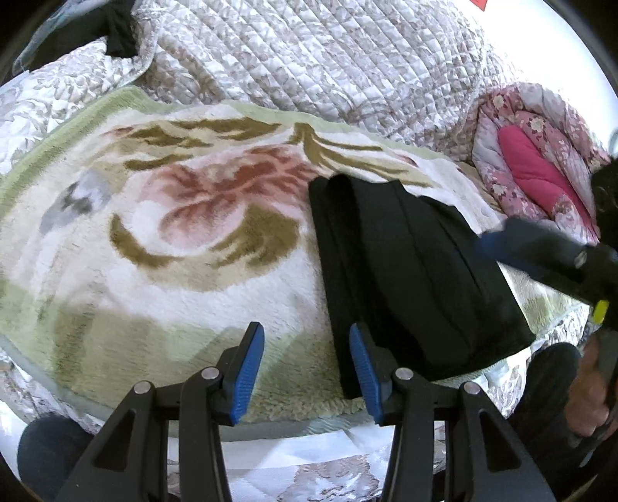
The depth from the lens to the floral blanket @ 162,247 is 0.161 meters.
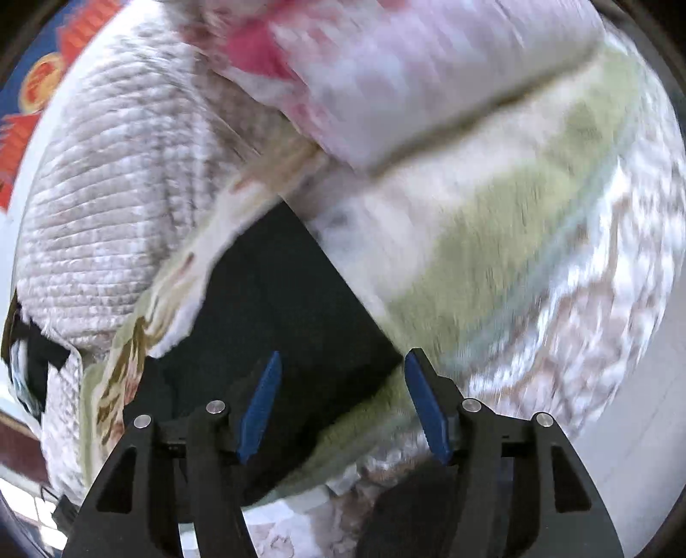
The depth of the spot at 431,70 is 0.109 meters.
